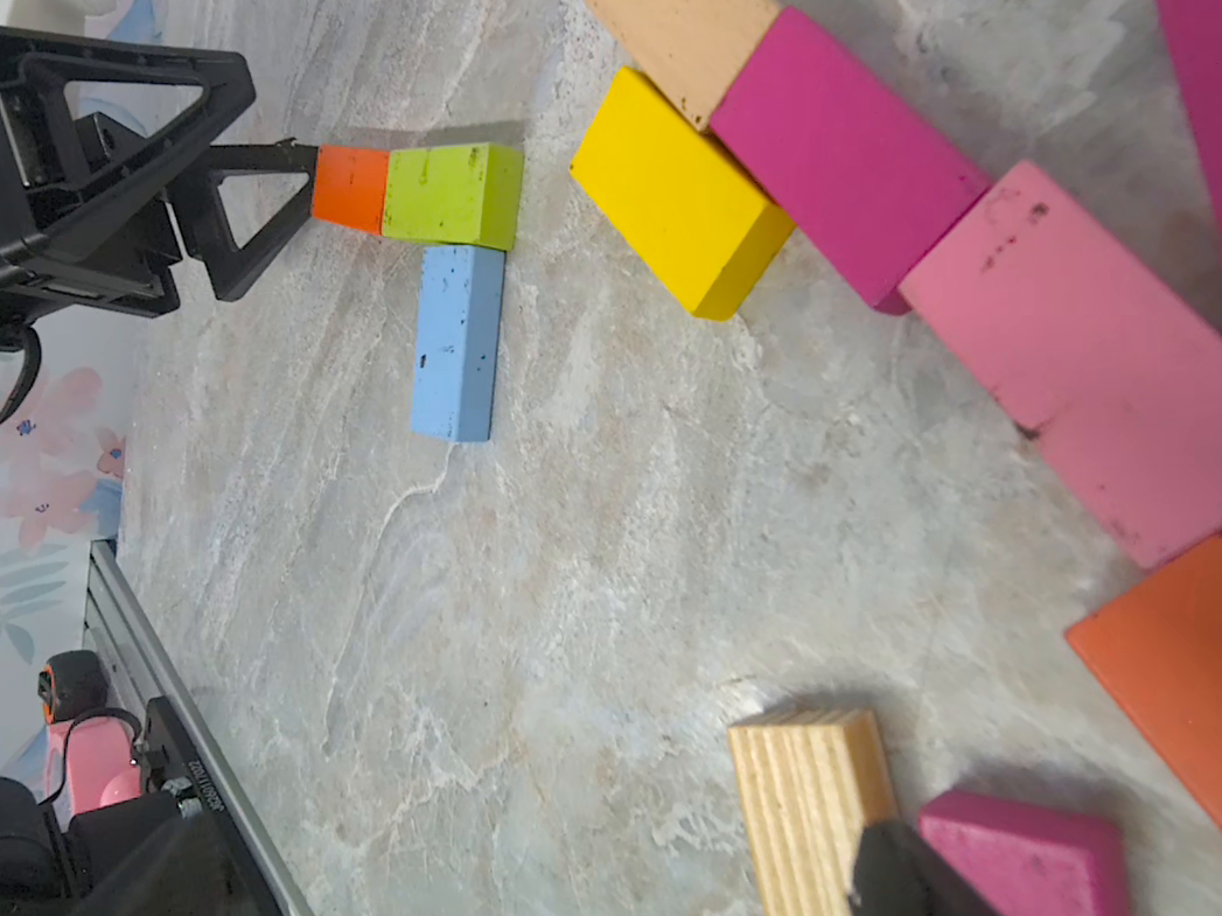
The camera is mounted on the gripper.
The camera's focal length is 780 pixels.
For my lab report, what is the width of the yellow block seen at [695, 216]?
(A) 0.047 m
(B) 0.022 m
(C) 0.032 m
C
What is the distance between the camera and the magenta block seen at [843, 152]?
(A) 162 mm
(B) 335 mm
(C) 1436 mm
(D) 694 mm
A
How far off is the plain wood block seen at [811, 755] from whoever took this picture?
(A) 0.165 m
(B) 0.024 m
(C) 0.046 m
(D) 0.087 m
A
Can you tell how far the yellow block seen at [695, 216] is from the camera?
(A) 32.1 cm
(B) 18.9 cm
B
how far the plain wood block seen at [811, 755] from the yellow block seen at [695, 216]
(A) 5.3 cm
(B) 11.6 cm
B
